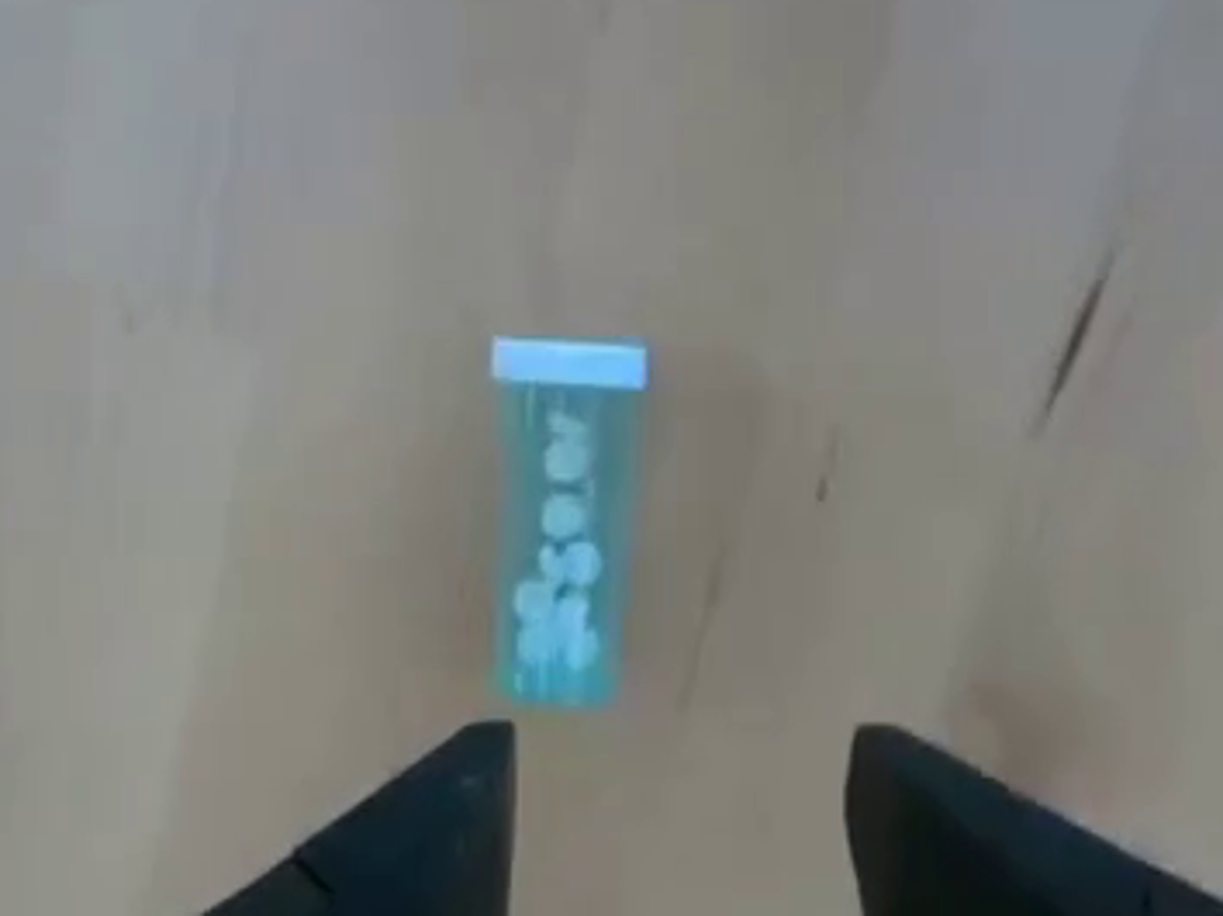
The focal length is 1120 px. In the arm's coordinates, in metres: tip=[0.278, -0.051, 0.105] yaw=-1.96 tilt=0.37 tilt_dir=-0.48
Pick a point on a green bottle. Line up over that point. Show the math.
Green bottle: at (561, 523)
Going straight down, the gripper lands at: (612, 693)
Gap right in the image ~ -0.011 m
Gap up in the image ~ 0.031 m
Image right, in the arm's axes = (cos(yaw), sin(yaw)) = (cos(-1.96), sin(-1.96)) = (-0.379, -0.925)
Image up, in the arm's axes = (-sin(yaw), cos(yaw)) = (0.925, -0.379)
Move = gap right * image right + gap up * image up = -0.011 * (-0.379, -0.925) + 0.031 * (0.925, -0.379) = (0.033, -0.002) m
New position = tip + move = (0.278, -0.051) + (0.033, -0.002) = (0.311, -0.053) m
Distance to move = sqrt(0.033**2 + (-0.002)**2) = 0.033 m
Lined up already (within 0.02 m)? 0.033 >= 0.02, so no
